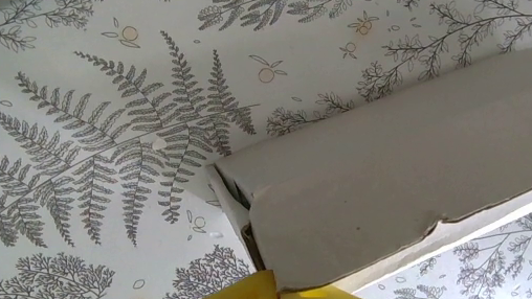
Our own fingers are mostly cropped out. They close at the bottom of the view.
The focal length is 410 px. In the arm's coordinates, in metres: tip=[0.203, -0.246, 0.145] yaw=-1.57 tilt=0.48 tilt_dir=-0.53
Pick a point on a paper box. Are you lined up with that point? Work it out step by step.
Paper box: pixel (358, 196)
Going straight down, the gripper lands at: (215, 199)
Error right in the image: about 0.021 m
Error up in the image: about 0.022 m
Image right, in the arm's axes = (cos(yaw), sin(yaw)) = (cos(-1.57), sin(-1.57)) = (0.001, -1.000)
Image up, in the arm's axes = (-sin(yaw), cos(yaw)) = (1.000, 0.001)
Move = error right * image right + error up * image up = 0.021 * (0.001, -1.000) + 0.022 * (1.000, 0.001) = (0.022, -0.021) m
Goal = tip + move = (0.203, -0.246) + (0.022, -0.021) = (0.225, -0.267) m
Distance to move = sqrt(0.022^2 + (-0.021)^2) = 0.030 m
Lined up (within 0.02 m)? 0.030 >= 0.02, so no
